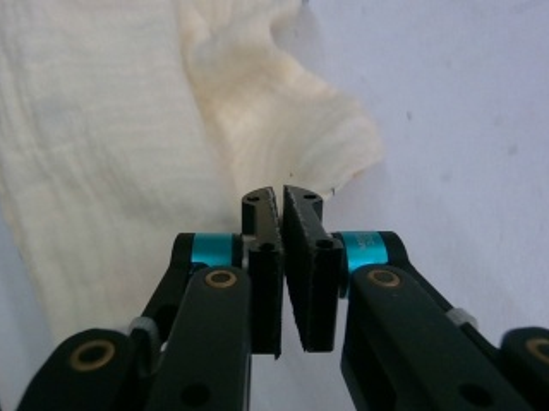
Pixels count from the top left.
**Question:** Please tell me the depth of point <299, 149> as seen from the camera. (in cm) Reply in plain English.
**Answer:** Point <299, 149> sits 15.6cm from the camera.

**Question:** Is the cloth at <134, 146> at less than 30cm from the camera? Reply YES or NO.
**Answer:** YES

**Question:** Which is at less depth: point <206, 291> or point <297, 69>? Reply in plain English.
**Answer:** Comparing point <206, 291> and point <297, 69>, the smaller distance from the camera belongs to point <206, 291>.

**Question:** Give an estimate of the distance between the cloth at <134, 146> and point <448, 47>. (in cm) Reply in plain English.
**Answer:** The segment joining the cloth at <134, 146> and point <448, 47> has a length of 15.4cm.

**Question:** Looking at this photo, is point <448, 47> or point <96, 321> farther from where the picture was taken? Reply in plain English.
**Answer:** Of point <448, 47> and point <96, 321>, the one sitting further away is point <448, 47>.

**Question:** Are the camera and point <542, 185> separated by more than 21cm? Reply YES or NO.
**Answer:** NO

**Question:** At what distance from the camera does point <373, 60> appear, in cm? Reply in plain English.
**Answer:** The range from the camera to point <373, 60> is 18.2cm.

